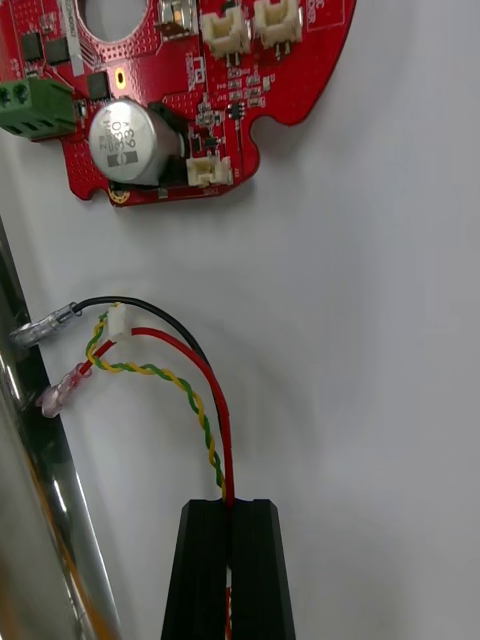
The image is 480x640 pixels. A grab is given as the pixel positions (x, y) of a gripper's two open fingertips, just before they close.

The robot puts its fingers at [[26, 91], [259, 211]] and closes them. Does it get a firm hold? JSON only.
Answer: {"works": false, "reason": "blocked"}

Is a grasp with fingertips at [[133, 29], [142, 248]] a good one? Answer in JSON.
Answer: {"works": true}

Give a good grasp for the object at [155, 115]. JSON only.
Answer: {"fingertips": [[98, 191], [239, 94]]}

